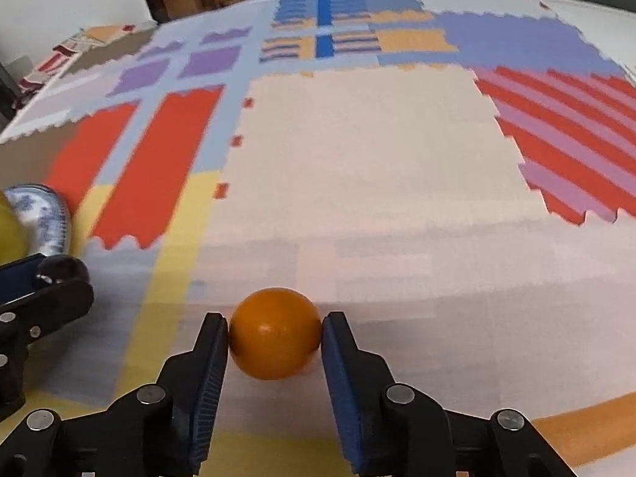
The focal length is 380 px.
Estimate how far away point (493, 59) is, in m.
0.28
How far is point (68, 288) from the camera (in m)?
0.15
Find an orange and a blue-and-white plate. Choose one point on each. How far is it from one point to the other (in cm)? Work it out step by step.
Orange: pixel (273, 331), depth ~ 11.1 cm
Blue-and-white plate: pixel (38, 207), depth ~ 25.0 cm
Offset across the image ~ 18.6 cm
Depth offset = 25.0 - 11.1 = 13.9 cm
Total distance = sqrt(offset across the image**2 + depth offset**2) = sqrt(18.6**2 + 13.9**2) = 23.2 cm
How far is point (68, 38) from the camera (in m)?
1.33
